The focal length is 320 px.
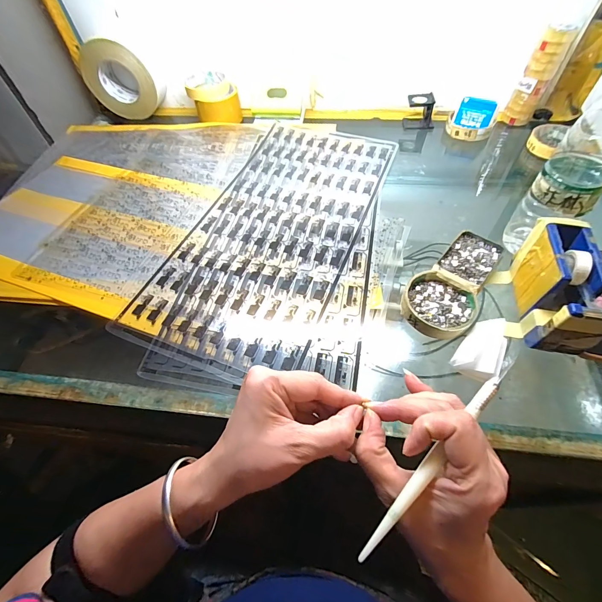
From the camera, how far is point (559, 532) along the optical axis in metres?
0.895

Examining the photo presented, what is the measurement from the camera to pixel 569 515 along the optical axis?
2.949ft

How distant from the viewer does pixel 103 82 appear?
66.2 cm

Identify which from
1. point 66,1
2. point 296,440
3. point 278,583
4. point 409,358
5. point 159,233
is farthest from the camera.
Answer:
point 66,1

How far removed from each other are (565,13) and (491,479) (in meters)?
0.784

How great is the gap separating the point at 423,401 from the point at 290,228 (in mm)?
329

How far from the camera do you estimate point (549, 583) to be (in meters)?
0.866

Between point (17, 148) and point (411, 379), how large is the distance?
1389mm

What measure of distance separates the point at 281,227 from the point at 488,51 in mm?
563

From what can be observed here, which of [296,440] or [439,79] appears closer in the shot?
[296,440]

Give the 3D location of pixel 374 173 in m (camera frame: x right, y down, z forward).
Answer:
(0.124, -0.213, 0.541)

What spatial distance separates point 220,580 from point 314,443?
364 millimetres

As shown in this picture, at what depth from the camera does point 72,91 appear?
0.804m

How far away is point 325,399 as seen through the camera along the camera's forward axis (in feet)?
0.746

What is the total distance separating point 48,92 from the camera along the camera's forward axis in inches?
30.63

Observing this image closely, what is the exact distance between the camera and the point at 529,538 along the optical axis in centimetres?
89.6

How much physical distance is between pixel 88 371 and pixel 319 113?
0.694 metres

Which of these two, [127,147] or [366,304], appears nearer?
[366,304]

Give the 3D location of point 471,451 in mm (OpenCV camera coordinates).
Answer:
(96, 85, 181)

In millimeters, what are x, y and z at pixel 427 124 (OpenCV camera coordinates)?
(249, -347, 635)

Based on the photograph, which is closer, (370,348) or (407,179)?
(370,348)

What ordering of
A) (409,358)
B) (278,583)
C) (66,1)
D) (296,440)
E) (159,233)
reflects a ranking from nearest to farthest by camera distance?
1. (296,440)
2. (409,358)
3. (278,583)
4. (159,233)
5. (66,1)

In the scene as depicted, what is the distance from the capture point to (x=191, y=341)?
0.376m
